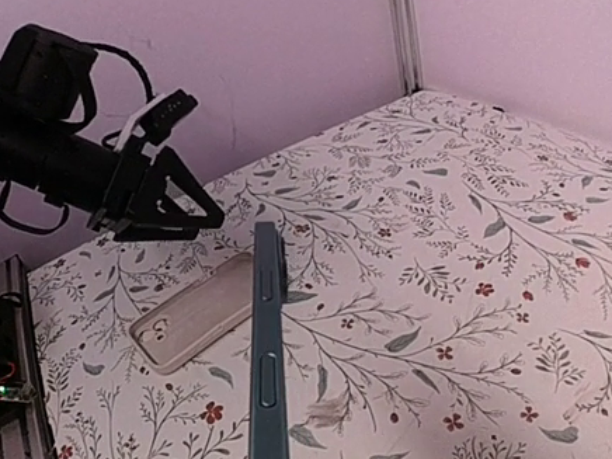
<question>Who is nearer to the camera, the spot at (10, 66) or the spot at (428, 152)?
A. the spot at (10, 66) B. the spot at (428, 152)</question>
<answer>A</answer>
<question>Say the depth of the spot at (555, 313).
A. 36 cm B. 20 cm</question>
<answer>A</answer>
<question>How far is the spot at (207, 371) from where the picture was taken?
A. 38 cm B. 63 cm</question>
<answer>A</answer>
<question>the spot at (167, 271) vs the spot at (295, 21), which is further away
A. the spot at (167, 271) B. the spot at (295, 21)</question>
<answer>B</answer>
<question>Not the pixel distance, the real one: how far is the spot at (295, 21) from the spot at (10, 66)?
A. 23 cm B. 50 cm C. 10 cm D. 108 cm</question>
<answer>B</answer>
